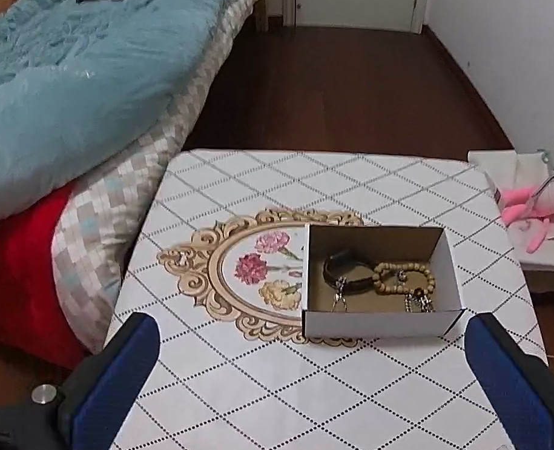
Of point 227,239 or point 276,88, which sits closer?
point 227,239

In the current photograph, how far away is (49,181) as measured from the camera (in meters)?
0.489

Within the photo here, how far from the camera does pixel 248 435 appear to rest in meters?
0.352

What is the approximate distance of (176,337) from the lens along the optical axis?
430mm

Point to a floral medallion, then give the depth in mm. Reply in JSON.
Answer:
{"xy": [246, 274], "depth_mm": 488}

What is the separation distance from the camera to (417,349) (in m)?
0.405

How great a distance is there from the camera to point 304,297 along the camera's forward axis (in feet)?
1.251

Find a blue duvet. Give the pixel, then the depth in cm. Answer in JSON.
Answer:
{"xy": [52, 98], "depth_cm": 49.8}

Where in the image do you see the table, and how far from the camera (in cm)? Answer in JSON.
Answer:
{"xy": [283, 425], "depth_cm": 35.9}

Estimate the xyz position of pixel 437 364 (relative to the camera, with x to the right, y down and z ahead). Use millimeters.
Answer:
(186, 168, 390)

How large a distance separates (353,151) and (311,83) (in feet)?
1.760

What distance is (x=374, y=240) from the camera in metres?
0.458

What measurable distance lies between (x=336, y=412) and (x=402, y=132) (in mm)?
1265

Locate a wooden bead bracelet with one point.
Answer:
(405, 278)

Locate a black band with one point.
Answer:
(341,269)

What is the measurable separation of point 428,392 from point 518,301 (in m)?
0.191

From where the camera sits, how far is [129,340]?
0.096m

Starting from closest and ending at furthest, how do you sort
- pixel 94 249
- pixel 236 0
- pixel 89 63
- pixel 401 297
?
pixel 401 297 < pixel 94 249 < pixel 89 63 < pixel 236 0

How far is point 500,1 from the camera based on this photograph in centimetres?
112.0

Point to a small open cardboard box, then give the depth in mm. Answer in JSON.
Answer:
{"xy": [382, 328], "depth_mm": 397}

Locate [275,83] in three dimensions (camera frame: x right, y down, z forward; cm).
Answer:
(-1.6, -66.8, 167.1)

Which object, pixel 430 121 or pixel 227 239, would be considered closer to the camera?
pixel 227 239

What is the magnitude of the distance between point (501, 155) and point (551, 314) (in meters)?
0.504
